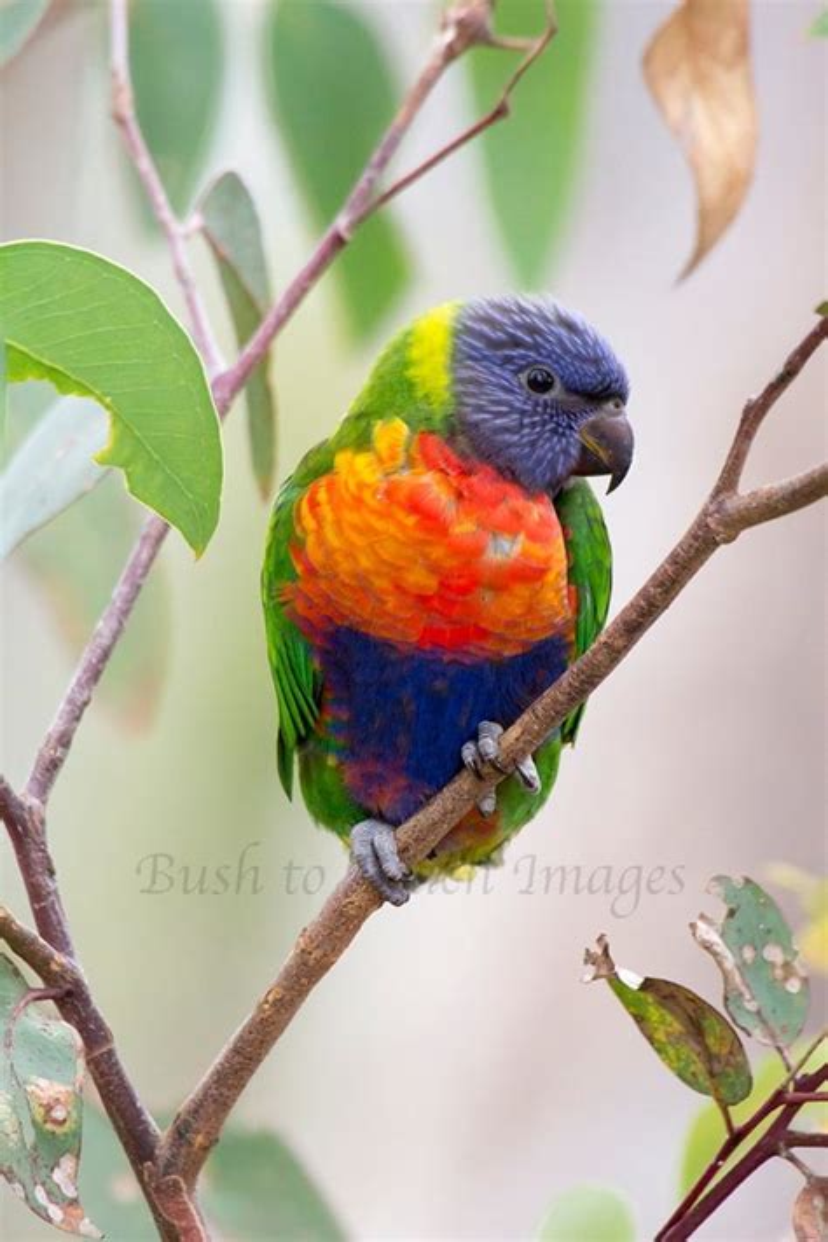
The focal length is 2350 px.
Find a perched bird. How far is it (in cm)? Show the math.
Position in the image: (441, 575)
Endpoints: (362, 869), (524, 297)
Size in the image = sqrt((524 - 362)^2 + (869 - 297)^2) = 594 px
Real size ≈ 15.3 cm
Depth = focal length * real size / size in the image = 2350 * 15.3 / 594 = 60.5 cm
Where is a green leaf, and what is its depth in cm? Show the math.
Position in the image: (245, 303)
Endpoints: (224, 173), (269, 491)
Size in the image = sqrt((269 - 224)^2 + (491 - 173)^2) = 321 px
Real size ≈ 8.2 cm
Depth = focal length * real size / size in the image = 2350 * 8.2 / 321 = 60.0 cm
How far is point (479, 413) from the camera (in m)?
0.61
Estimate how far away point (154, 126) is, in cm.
65.8
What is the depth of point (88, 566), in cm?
65.5
